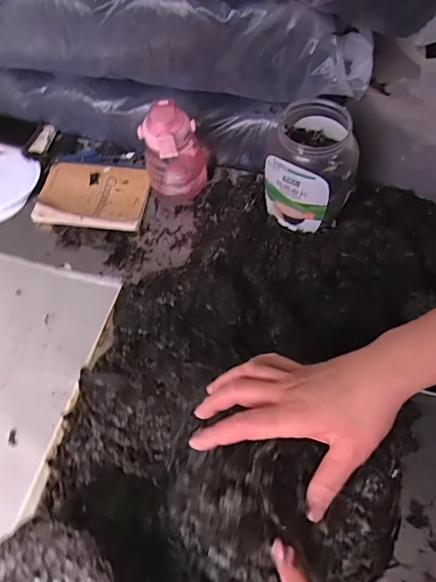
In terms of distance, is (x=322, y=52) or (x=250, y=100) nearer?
(x=322, y=52)

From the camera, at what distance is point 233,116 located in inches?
32.63

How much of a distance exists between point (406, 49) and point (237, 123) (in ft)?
1.003

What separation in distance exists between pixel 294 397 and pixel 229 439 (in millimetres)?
61

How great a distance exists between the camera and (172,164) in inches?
31.63

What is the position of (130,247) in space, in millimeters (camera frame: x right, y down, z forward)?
(-157, -80, 829)

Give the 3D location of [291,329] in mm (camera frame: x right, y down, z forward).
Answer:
(109, 53, 702)

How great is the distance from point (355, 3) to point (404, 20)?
77 mm

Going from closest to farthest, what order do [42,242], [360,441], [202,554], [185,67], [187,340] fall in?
[360,441] → [202,554] → [187,340] → [185,67] → [42,242]

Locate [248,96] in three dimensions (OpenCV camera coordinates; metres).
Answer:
(0.056, -0.353, 0.796)

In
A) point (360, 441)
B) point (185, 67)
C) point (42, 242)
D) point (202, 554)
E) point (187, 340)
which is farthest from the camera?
point (42, 242)

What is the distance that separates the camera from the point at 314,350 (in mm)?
684

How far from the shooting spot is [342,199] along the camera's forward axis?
73.6 cm

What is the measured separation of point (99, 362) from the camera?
25.94 inches

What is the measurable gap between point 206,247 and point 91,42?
1.345 ft

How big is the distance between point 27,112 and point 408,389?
2.905 feet

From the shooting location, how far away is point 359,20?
0.628 m

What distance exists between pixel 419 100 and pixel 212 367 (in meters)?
0.499

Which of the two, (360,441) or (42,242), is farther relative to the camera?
(42,242)

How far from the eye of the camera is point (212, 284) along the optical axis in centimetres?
73.4

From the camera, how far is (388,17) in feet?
2.032

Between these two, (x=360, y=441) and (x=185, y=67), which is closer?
(x=360, y=441)

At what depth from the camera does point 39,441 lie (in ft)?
2.262
